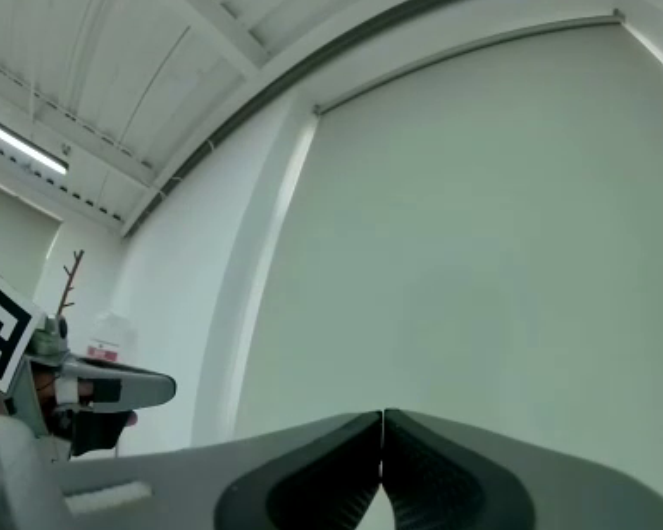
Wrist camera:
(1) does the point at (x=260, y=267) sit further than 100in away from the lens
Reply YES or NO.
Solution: NO.
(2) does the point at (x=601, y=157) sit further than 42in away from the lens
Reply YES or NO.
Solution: NO.
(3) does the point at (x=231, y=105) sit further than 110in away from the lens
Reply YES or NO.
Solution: NO.
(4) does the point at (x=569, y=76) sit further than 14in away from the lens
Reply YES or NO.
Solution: YES.
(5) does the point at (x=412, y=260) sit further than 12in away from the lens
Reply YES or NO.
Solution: YES.
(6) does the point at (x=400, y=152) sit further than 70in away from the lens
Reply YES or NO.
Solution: NO.
